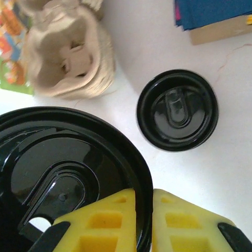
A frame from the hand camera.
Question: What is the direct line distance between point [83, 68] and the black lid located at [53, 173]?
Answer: around 211mm

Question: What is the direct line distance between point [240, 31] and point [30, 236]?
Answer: around 284mm

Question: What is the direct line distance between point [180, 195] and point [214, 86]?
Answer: around 152mm

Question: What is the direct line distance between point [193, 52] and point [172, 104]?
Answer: around 92mm

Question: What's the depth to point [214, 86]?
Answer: around 261mm

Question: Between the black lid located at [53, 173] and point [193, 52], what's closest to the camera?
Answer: the black lid located at [53, 173]

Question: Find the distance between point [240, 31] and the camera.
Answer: around 237mm

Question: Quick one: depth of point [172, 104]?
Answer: around 235mm

